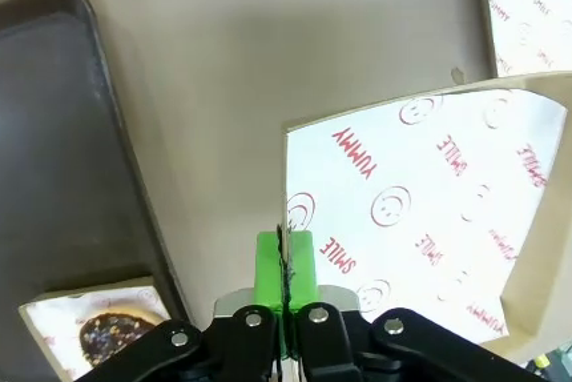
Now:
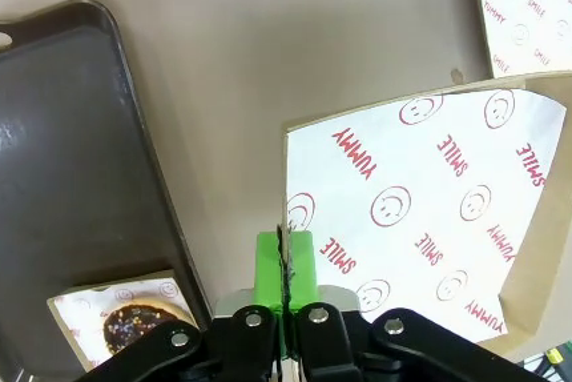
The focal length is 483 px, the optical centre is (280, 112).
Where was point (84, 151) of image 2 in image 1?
[57, 149]
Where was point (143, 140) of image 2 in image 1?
[121, 138]
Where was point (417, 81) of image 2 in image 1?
[416, 80]
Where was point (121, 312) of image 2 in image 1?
[98, 320]
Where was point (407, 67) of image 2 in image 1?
[407, 65]
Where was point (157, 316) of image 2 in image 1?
[136, 325]
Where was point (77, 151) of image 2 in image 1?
[50, 148]
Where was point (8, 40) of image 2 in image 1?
out of view
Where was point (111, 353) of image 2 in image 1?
[87, 363]
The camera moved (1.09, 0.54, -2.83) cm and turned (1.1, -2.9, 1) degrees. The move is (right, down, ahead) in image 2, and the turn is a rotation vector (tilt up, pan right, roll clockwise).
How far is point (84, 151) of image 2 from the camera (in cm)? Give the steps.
Same point in image 1: (57, 149)
Lens distortion: too large to triangulate
Depth ≈ 38.8 cm
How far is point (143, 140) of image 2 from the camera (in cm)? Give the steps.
Same point in image 1: (121, 138)
Lens distortion: too large to triangulate
Depth ≈ 38.3 cm
